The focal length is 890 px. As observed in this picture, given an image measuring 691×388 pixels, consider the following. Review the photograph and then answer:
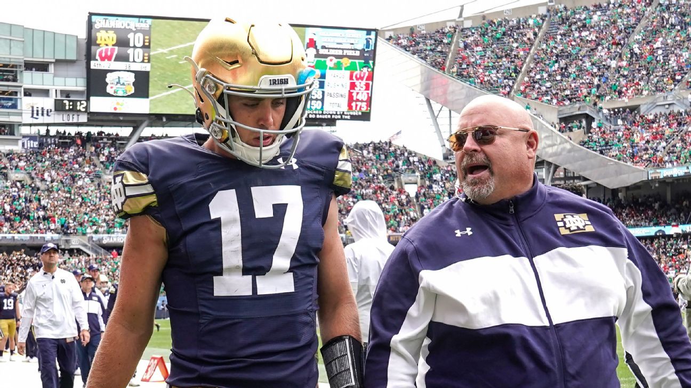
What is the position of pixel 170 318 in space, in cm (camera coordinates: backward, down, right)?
(-281, 39, -55)

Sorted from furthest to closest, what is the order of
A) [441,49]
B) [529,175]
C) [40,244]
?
[441,49] → [40,244] → [529,175]

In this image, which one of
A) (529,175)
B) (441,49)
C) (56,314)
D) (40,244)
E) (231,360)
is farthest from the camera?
(441,49)

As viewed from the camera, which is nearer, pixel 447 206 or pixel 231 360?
pixel 231 360

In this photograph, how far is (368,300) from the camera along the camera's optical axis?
6.74 m

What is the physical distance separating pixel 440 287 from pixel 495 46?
41.7 meters

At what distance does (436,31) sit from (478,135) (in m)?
43.1

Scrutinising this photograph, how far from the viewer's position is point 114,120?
1451 inches

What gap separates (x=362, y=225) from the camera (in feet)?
23.4

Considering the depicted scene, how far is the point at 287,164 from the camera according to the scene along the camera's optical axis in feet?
8.96

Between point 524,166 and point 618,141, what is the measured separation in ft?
112

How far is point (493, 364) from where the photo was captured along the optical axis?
2727 millimetres

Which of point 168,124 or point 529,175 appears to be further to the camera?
point 168,124

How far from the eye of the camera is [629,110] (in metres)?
37.8

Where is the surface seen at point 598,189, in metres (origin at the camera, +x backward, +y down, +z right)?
(-37.12, -0.18, 10.53)

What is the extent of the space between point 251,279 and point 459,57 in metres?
41.3

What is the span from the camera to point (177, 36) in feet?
107

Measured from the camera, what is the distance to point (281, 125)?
272 centimetres

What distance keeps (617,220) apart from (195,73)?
1536 millimetres

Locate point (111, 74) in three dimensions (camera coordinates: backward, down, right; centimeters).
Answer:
(-3275, -438, -858)

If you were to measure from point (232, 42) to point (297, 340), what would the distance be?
36.2 inches

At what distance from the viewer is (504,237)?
2.92 m

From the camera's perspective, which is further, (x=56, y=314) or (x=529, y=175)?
(x=56, y=314)
